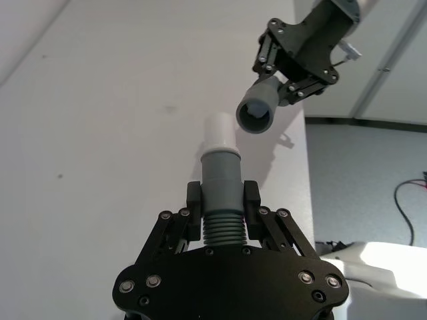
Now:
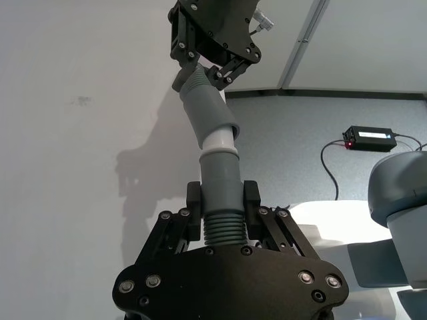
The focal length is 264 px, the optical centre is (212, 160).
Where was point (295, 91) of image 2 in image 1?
[368, 122]
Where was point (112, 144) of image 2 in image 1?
[194, 150]
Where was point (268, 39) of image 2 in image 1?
[345, 67]
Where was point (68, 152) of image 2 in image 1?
[156, 152]
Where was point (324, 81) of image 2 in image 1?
[405, 113]
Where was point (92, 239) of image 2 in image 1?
hidden
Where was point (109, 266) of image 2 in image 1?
hidden
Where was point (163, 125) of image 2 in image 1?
[241, 138]
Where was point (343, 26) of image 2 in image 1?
out of view
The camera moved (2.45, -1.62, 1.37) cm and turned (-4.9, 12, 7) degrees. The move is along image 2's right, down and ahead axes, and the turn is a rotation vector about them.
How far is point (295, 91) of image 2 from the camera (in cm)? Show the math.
In image 1: (368, 122)
Lens distortion: small
With the camera's turn undone = (368, 122) rotated by (4.9, -12, -7) degrees = (296, 89)
Shift in y = 89 - 91 = -2 px, too small to triangulate
Estimated depth ≈ 158.3 cm
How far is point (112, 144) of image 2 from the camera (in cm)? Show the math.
In image 1: (194, 150)
Lens distortion: small
With the camera's turn undone = (194, 150) rotated by (4.9, -12, -7) degrees = (134, 132)
Shift in x = 134 - 112 = 22 px
Pixels from centre = 134 - 212 = -78 px
Depth = (focal length * move right - pixels from centre * move ahead) / shift = (264 * 2.45 - (-78) * 1.37) / 22 = (646.8 - (-106.86)) / 22 = 753.66 / 22 = 34.3 cm
